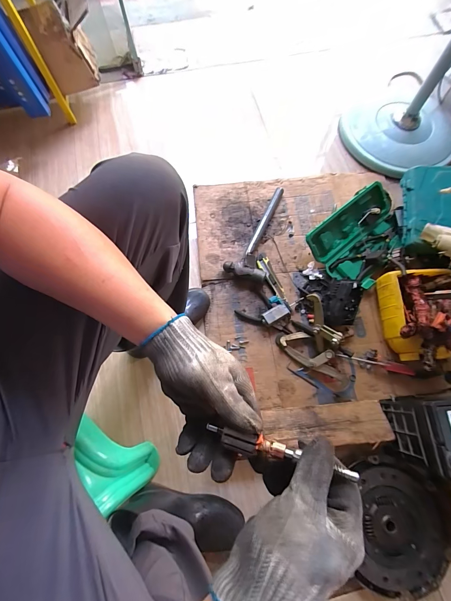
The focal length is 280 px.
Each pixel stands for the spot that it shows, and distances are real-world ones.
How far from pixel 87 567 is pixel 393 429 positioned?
611 mm

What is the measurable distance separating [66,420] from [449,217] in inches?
38.05

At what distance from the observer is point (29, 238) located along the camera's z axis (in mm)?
263

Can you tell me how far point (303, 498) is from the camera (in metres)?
0.21

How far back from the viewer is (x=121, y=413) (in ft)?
2.28

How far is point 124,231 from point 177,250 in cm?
7.8

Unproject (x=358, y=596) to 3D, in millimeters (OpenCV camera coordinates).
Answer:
(278, 616, 582)

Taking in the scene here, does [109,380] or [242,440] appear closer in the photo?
[242,440]

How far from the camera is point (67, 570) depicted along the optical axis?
28.7 cm

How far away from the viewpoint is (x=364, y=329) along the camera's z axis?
2.452ft

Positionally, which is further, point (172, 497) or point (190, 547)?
point (172, 497)

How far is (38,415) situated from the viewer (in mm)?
352

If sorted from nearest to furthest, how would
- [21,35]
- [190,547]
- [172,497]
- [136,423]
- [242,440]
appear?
[242,440]
[190,547]
[172,497]
[136,423]
[21,35]

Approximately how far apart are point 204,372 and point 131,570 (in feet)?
0.99

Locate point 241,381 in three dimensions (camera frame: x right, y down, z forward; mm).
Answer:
(16, 82, 285)

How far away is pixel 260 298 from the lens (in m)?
0.77

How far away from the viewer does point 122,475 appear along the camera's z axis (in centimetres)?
52.4

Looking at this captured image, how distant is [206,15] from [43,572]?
1.69m

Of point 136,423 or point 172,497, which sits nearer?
point 172,497

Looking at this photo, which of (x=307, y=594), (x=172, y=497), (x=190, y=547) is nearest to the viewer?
(x=307, y=594)

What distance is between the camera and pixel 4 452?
0.31 metres

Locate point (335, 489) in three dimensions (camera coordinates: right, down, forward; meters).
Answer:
(0.091, 0.157, 0.232)

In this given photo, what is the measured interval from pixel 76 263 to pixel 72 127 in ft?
3.28
